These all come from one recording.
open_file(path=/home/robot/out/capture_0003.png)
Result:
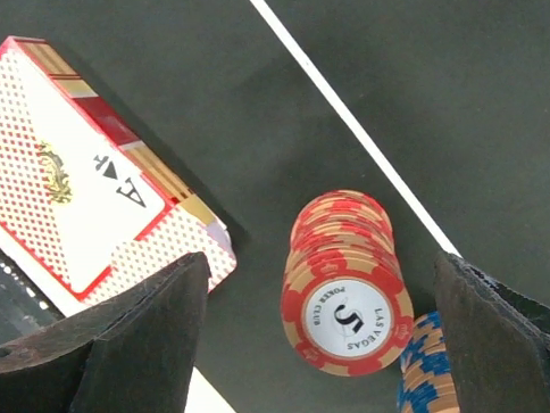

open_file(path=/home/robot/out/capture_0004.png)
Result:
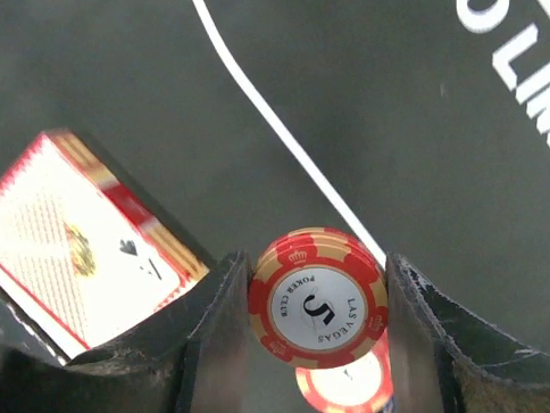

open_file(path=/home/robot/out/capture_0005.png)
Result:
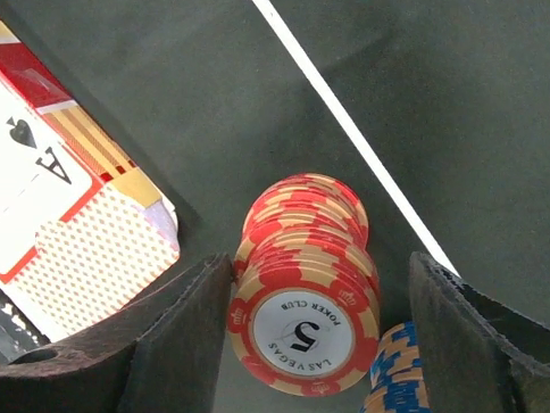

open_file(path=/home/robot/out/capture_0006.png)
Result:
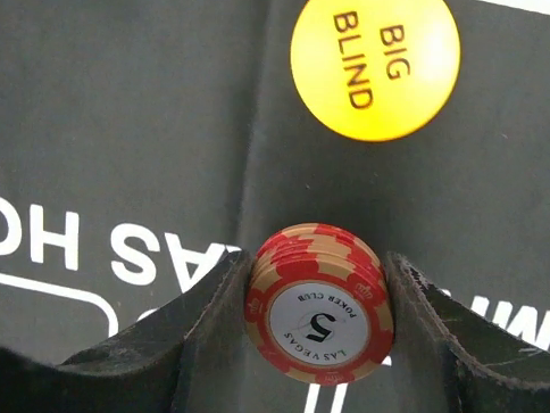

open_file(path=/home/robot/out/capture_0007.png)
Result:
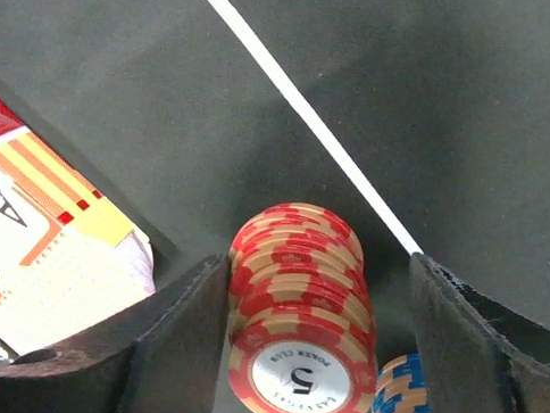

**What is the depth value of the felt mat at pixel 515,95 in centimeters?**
approximately 12.1 cm

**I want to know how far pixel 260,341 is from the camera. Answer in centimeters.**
approximately 12.2 cm

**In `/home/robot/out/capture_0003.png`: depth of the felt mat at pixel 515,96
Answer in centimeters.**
approximately 18.5 cm

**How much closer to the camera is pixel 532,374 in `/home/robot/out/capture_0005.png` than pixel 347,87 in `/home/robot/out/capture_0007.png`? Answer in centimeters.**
7.0 cm

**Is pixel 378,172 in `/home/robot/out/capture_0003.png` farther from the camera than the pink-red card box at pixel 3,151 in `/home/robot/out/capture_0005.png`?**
yes

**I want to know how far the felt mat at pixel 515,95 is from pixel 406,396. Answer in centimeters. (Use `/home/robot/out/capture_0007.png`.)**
approximately 9.5 cm

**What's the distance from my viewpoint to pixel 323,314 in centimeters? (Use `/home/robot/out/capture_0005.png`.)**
approximately 12.3 cm

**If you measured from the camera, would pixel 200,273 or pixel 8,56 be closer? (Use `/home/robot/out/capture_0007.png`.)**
pixel 200,273

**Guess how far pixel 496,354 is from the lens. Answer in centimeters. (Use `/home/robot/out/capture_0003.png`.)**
approximately 9.3 cm

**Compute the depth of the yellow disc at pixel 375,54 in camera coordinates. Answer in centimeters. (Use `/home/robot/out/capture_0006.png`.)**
approximately 14.0 cm

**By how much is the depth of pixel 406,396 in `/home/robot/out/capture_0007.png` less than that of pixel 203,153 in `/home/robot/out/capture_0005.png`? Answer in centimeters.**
2.9 cm

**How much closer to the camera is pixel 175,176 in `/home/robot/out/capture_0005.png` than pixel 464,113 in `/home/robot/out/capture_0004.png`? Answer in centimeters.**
3.1 cm

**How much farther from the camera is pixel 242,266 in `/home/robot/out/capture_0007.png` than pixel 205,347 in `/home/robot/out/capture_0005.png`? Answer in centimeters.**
2.6 cm

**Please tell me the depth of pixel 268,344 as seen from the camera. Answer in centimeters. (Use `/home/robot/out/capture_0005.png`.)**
approximately 13.0 cm

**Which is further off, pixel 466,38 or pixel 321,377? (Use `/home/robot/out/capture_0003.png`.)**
pixel 321,377

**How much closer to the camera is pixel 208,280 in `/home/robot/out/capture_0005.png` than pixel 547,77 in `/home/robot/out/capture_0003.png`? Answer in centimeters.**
6.2 cm

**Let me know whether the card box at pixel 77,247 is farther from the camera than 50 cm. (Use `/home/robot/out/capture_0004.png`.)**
no

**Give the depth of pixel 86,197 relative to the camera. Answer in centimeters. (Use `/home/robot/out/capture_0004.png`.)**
approximately 22.9 cm

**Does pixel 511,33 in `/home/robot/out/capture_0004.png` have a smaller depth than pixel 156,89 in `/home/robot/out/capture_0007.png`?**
no

